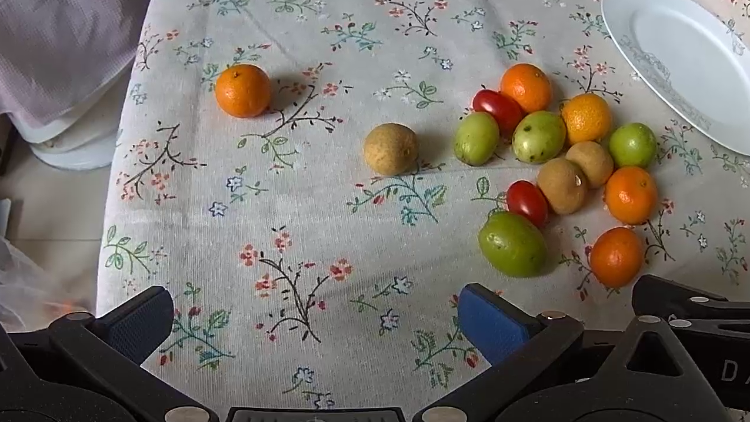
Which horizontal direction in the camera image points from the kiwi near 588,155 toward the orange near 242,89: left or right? Left
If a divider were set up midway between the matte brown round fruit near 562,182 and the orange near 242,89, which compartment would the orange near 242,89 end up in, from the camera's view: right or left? Left
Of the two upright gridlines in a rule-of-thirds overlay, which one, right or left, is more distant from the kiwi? Left
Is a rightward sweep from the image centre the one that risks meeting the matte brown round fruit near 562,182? Yes
